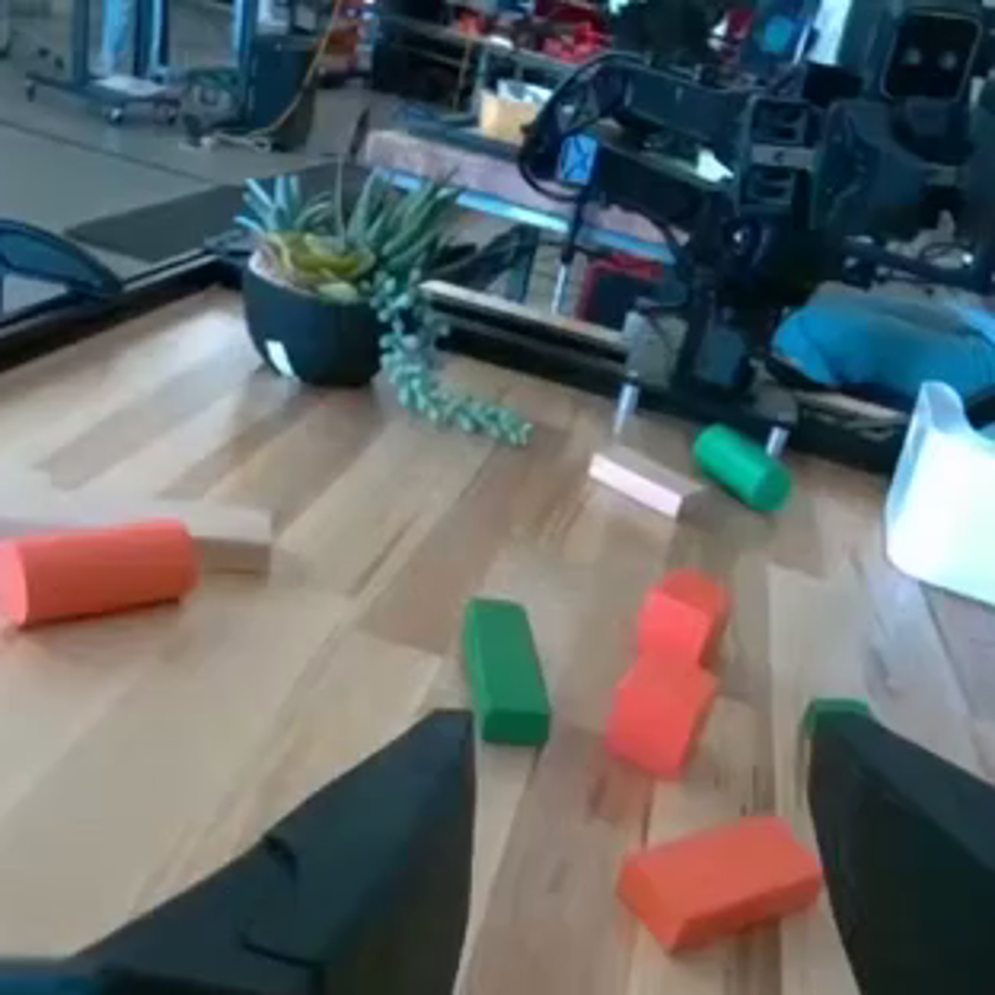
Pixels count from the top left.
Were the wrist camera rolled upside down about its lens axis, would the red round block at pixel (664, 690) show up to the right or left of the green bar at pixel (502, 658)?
left
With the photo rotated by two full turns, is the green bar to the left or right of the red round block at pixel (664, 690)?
left
